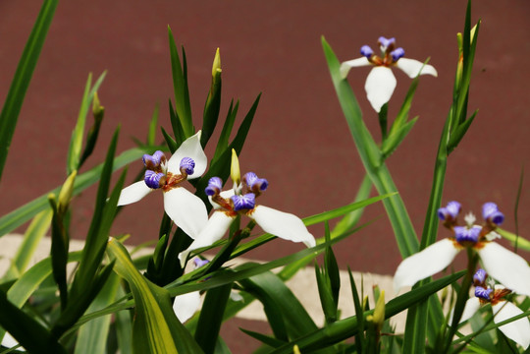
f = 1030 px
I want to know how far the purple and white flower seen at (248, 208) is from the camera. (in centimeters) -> That's 58.4cm.
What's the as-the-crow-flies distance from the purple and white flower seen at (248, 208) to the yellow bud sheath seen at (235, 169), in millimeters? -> They're about 38mm apart.
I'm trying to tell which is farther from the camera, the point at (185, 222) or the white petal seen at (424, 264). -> Looks like the point at (185, 222).
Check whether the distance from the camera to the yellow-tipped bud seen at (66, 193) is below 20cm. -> no
